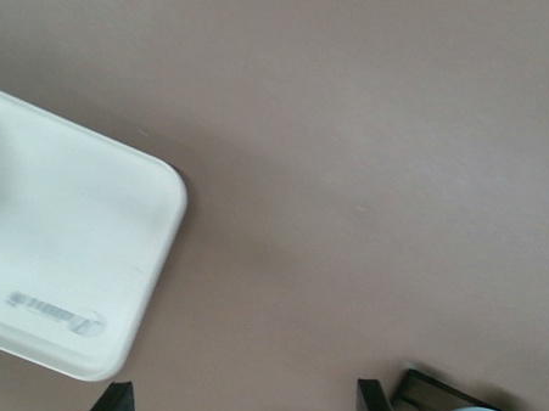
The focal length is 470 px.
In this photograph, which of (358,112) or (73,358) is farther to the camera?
(73,358)

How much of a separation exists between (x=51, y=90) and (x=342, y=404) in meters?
0.387

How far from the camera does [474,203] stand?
1.365 feet

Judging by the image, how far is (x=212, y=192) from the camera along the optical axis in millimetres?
415

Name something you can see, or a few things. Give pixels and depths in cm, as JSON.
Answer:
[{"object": "tray", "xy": [28, 252], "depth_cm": 42.0}]

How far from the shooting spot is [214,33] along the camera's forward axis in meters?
0.395

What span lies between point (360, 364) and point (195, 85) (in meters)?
0.294

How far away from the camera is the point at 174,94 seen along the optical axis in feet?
1.319

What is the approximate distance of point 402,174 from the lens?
1.353 ft

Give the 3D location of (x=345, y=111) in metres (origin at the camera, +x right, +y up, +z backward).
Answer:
(0.060, 0.080, -0.404)

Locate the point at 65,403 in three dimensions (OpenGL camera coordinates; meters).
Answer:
(-0.200, -0.189, -0.444)

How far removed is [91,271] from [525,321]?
1.316 feet

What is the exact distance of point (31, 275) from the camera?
42.3cm

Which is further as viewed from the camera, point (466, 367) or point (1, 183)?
point (466, 367)

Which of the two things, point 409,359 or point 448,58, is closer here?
point 448,58

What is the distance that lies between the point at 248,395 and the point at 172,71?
304mm

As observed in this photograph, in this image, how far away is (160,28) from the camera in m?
0.394

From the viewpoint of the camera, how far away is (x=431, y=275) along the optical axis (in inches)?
16.77
